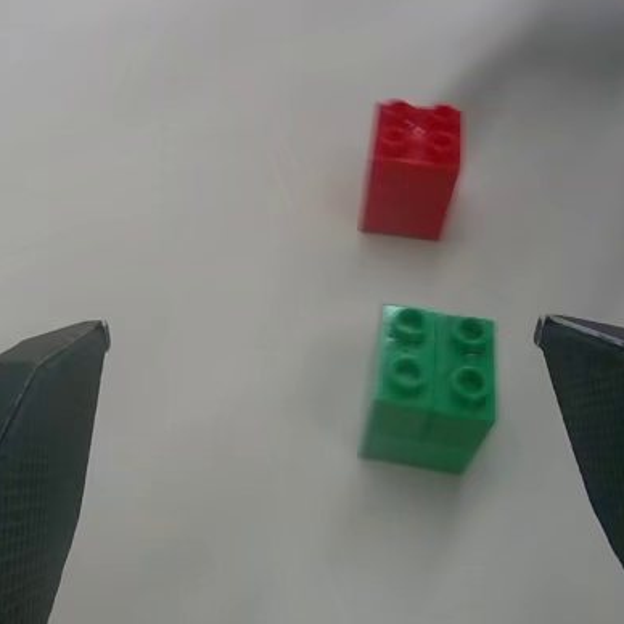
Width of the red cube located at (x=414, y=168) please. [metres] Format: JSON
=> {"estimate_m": 0.031}
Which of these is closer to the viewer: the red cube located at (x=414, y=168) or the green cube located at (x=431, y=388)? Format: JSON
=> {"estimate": "green cube"}
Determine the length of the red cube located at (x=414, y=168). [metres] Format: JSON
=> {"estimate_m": 0.048}
